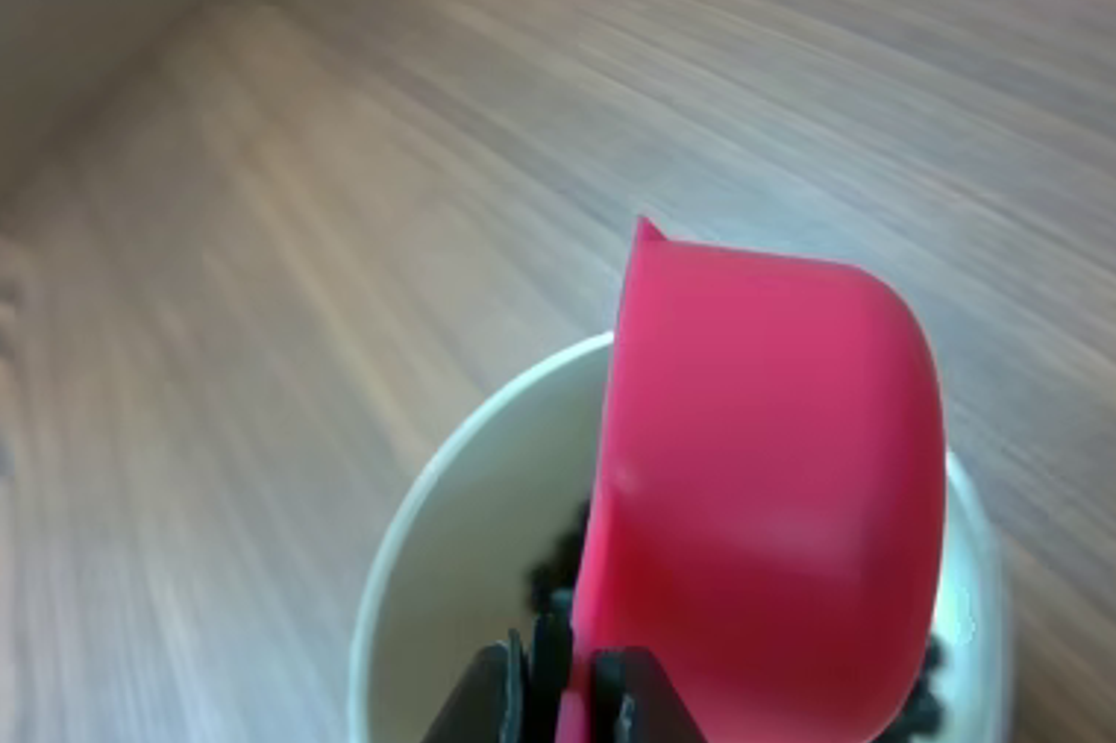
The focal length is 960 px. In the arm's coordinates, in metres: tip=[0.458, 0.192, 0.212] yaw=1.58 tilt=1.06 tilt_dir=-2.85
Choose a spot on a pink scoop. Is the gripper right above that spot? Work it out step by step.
Pink scoop: pixel (817, 585)
Spot straight below the gripper: (566, 694)
Gap right in the picture: about 0.019 m
Gap up in the picture: about 0.018 m
Picture right, in the arm's axes = (cos(yaw), sin(yaw)) = (cos(1.58), sin(1.58)) = (-0.009, 1.000)
Picture up, in the arm's axes = (-sin(yaw), cos(yaw)) = (-1.000, -0.009)
Move = gap right * picture right + gap up * picture up = 0.019 * (-0.009, 1.000) + 0.018 * (-1.000, -0.009) = (-0.018, 0.019) m
Target = tip + move = (0.458, 0.192) + (-0.018, 0.019) = (0.440, 0.211) m
Distance to move = sqrt((-0.018)^2 + 0.019^2) = 0.026 m
Lined up (within 0.02 m)? 0.026 >= 0.02, so no
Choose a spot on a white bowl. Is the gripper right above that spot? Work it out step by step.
White bowl: pixel (491, 506)
Spot straight below the gripper: (566, 694)
Gap right in the picture: about -0.101 m
Gap up in the picture: about 0.095 m
Picture right, in the arm's axes = (cos(yaw), sin(yaw)) = (cos(1.58), sin(1.58)) = (-0.009, 1.000)
Picture up, in the arm's axes = (-sin(yaw), cos(yaw)) = (-1.000, -0.009)
Move = gap right * picture right + gap up * picture up = -0.101 * (-0.009, 1.000) + 0.095 * (-1.000, -0.009) = (-0.094, -0.102) m
Target = tip + move = (0.458, 0.192) + (-0.094, -0.102) = (0.364, 0.090) m
Distance to move = sqrt((-0.094)^2 + (-0.102)^2) = 0.139 m
Lined up (within 0.02 m)? 0.139 >= 0.02, so no
